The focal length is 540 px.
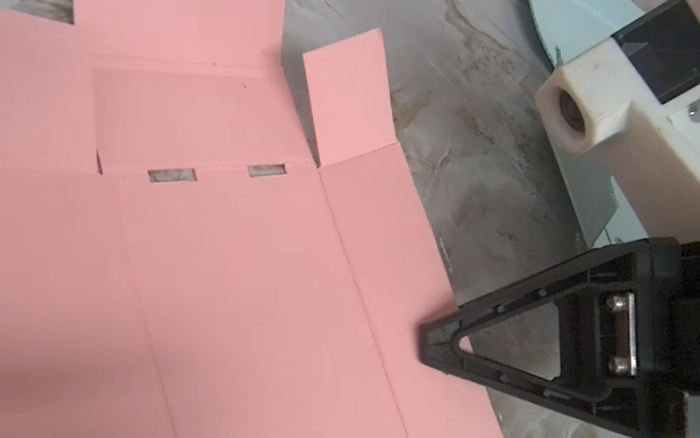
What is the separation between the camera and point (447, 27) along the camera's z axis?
0.38 m

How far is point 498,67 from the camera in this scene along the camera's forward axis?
399mm

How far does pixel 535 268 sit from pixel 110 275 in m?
0.25

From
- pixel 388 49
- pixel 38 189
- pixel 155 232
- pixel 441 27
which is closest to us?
pixel 38 189

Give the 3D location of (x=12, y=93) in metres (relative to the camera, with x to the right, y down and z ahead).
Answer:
(-0.107, -0.038, 0.159)

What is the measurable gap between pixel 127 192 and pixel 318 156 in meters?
0.09

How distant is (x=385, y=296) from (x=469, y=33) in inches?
8.29

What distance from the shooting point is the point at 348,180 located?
25.6 cm

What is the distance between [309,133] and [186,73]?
0.201 feet

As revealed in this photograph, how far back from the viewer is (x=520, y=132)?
38.5 cm

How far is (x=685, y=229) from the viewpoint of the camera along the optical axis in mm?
243

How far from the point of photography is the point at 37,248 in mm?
151

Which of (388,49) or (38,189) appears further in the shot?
(388,49)

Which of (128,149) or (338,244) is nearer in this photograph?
(128,149)

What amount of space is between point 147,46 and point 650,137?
0.19 metres

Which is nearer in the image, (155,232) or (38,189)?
(38,189)

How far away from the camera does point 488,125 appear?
14.33 inches

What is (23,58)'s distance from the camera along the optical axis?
16.3cm

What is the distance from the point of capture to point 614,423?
0.22 meters

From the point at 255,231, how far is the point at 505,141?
206 mm

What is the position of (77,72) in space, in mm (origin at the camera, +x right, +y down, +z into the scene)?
(-92, -47, 175)

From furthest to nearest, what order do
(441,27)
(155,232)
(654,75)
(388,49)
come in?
(441,27) > (388,49) > (654,75) > (155,232)

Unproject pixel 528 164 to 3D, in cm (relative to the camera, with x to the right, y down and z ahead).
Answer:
(10.2, -2.7, 37.6)
